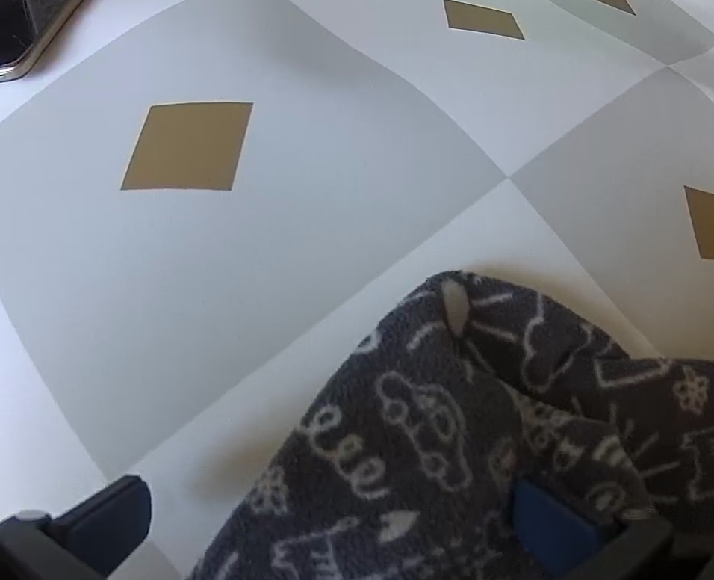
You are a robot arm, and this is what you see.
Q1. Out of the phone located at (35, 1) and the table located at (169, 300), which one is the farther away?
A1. the phone

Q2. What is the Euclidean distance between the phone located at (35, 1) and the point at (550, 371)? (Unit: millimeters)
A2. approx. 309 mm

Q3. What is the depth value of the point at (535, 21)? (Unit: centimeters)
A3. approx. 29.9 cm

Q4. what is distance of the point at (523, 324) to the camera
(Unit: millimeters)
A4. approx. 178 mm

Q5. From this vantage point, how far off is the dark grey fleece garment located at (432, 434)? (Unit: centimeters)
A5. approx. 13.3 cm

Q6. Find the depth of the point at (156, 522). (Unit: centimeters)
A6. approx. 15.1 cm

